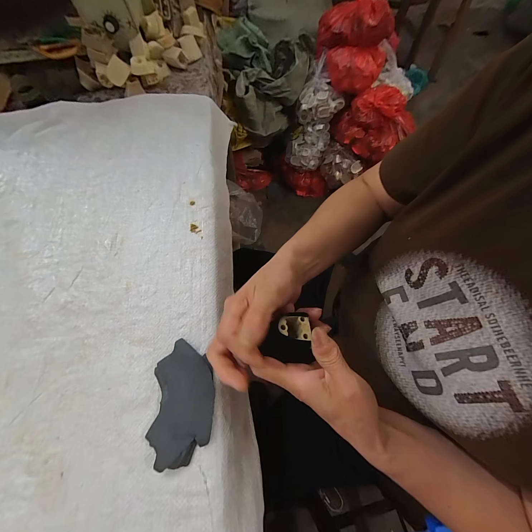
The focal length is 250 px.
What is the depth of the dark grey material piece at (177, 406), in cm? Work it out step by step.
Edges: (182, 338), (164, 471)
Actual size ≈ 16.3 cm
Apparent size = √((182 - 164)² + (471 - 338)²) = 134 px
Distance = focal length × actual size / apparent size = 250 × 16.3 / 134 = 30.4 cm
